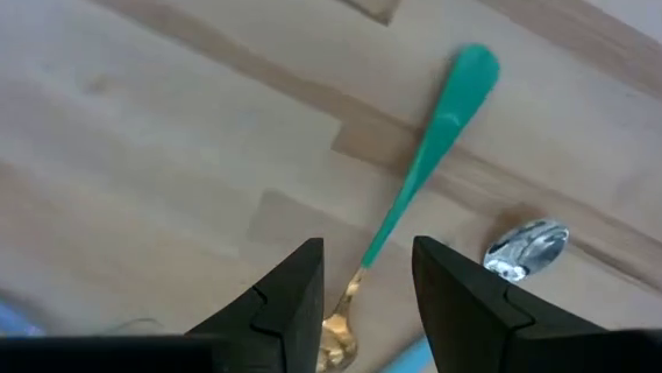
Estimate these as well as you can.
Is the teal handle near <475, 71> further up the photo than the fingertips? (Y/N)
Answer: Y.
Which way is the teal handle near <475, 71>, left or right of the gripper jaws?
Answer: right
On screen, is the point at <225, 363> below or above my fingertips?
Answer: Below.
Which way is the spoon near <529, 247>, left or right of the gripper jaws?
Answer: right
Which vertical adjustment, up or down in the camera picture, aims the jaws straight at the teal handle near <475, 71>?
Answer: up
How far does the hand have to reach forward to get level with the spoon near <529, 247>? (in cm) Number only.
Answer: 7.6
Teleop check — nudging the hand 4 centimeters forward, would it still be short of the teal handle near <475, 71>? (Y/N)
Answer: Y.
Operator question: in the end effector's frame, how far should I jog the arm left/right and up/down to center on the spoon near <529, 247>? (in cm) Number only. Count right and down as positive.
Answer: (8.6, 3.7)
